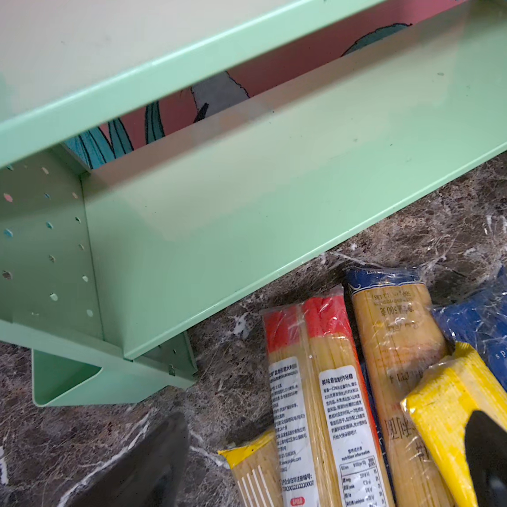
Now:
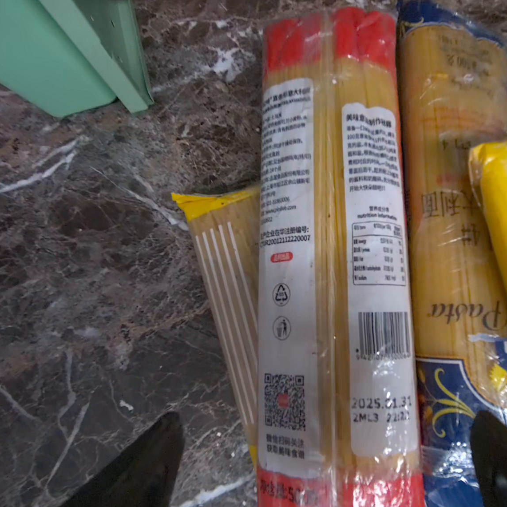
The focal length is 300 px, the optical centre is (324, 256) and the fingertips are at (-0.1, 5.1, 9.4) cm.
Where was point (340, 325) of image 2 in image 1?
out of view
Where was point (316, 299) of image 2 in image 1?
out of view
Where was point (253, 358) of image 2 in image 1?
out of view
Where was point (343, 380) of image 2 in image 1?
out of view
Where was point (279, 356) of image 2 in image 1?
out of view
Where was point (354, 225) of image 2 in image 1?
[340, 466]
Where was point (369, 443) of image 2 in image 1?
out of view
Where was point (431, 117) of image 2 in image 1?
[379, 358]
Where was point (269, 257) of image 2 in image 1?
[289, 501]
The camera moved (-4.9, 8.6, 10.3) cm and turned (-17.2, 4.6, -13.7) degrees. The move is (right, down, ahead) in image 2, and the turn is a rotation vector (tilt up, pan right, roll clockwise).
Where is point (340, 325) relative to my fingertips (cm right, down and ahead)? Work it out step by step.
Same point in image 1: out of view, so can't triangulate
Depth ≈ 14.2 cm
Right of the camera ≈ 0.7 cm
Down from the camera ≈ 3.0 cm
From the fingertips = (right, down, depth) − fingertips = (0.7, 3.0, 14.2) − (-0.1, 5.1, 9.4) = (0.8, -2.1, 4.8) cm
Would the fingertips close on that exact spot? no
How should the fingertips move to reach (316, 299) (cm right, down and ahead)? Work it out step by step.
Same point in image 1: out of view, so can't triangulate
Depth ≈ 14.6 cm
Right of the camera ≈ -0.4 cm
Down from the camera ≈ 1.9 cm
From the fingertips = (right, down, depth) − fingertips = (-0.4, 1.9, 14.6) − (-0.1, 5.1, 9.4) = (-0.3, -3.2, 5.2) cm
Would the fingertips close on that exact spot? no
